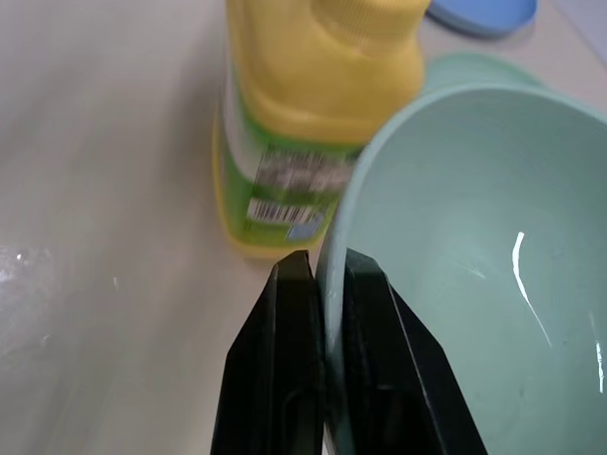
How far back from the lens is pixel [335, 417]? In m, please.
Pixel [335, 417] sits about 0.06 meters away.
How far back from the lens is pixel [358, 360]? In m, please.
Pixel [358, 360] sits about 0.06 meters away.
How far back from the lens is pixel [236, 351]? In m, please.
Pixel [236, 351] sits about 0.06 meters away.
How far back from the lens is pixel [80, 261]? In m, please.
Pixel [80, 261] sits about 0.21 meters away.
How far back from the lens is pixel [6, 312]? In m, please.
Pixel [6, 312] sits about 0.19 meters away.
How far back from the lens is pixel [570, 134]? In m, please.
Pixel [570, 134] sits about 0.12 meters away.
